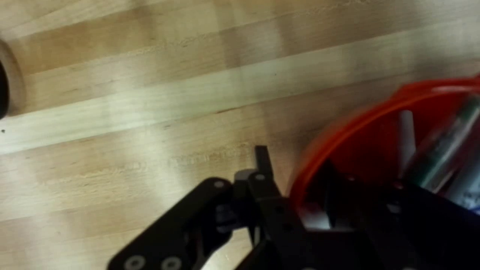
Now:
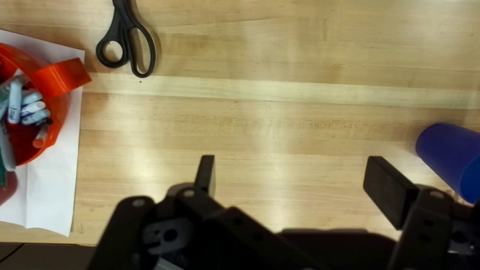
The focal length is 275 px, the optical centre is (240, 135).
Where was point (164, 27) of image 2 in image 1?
[14, 28]
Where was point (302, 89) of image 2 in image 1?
[280, 72]
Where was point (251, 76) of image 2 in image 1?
[179, 72]
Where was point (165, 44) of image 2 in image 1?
[23, 57]
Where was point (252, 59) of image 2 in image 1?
[171, 41]
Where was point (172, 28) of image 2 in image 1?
[26, 27]
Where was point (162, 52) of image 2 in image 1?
[22, 71]
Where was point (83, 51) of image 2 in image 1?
out of view
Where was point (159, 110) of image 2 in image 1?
[46, 172]
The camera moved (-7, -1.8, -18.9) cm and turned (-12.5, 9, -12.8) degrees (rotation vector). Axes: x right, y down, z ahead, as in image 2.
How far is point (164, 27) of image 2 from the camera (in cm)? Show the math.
Same point in image 1: (14, 28)
Lens distortion: small
Corrected for the turn = (14, 28) rotated by (12.5, -9, 12.8) degrees = (-68, -150)
Parallax in x = -68 - 164 = -232 px
Pixels from centre = -68 - 240 = -308 px
Depth = (focal length * move right - pixels from centre * move ahead) / parallax = (275 * (-7) - (-308) * (-18.9)) / (-232) = (-1925 - 5821.2) / (-232) = -7746.2 / (-232) = 33.4 cm
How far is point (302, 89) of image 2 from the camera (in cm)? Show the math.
Same point in image 1: (280, 72)
Lens distortion: small
Corrected for the turn = (280, 72) rotated by (12.5, -9, 12.8) degrees = (259, 13)
Parallax in y = 13 - 89 = -76 px
Pixels from centre = 13 - 135 = -122 px
Depth = (focal length * move down - pixels from centre * move ahead) / parallax = (275 * (-1.8) - (-122) * (-18.9)) / (-76) = (-495 - 2305.8) / (-76) = -2800.8 / (-76) = 36.9 cm
